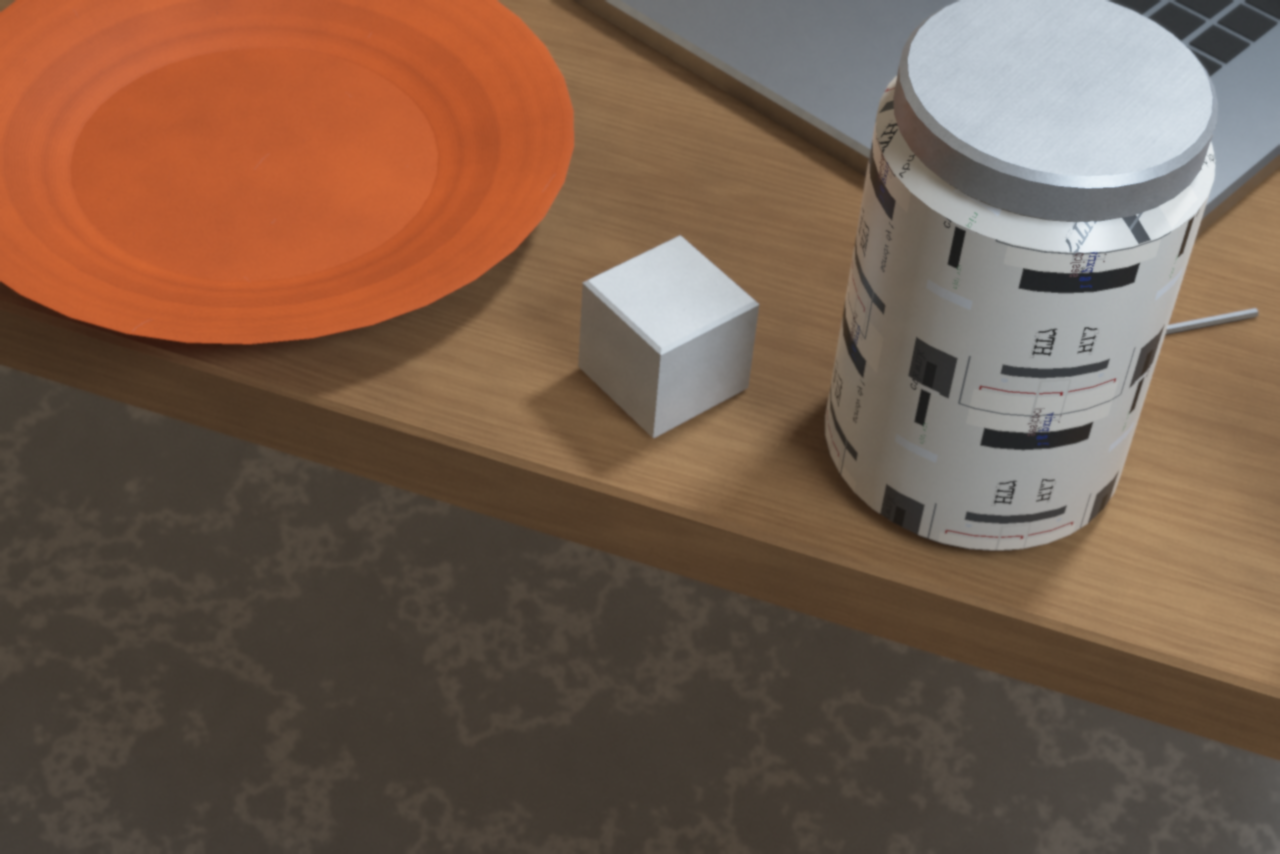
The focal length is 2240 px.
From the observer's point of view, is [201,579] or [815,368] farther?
[201,579]

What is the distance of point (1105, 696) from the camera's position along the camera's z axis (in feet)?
2.122

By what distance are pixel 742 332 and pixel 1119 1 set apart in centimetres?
24.9

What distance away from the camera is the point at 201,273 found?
0.708 m

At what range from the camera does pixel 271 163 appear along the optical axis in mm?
747

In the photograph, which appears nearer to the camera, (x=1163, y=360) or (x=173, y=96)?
(x=1163, y=360)

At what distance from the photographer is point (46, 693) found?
5.538ft

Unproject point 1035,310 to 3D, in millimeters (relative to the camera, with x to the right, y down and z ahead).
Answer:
(102, -30, 576)

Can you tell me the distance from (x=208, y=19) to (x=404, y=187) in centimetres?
11.0

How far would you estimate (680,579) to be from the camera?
1.801 meters

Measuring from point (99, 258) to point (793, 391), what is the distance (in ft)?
0.728

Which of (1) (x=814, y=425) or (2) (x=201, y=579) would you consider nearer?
(1) (x=814, y=425)

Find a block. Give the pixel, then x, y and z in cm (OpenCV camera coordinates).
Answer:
[667,335], at (0.8, -2.7, 65.2)

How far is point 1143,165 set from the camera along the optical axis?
555 millimetres

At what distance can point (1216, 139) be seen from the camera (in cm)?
77.2

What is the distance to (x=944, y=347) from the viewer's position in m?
0.595

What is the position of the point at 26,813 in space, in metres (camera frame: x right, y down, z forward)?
(-0.442, 0.279, 1.614)

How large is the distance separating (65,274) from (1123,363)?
12.62 inches
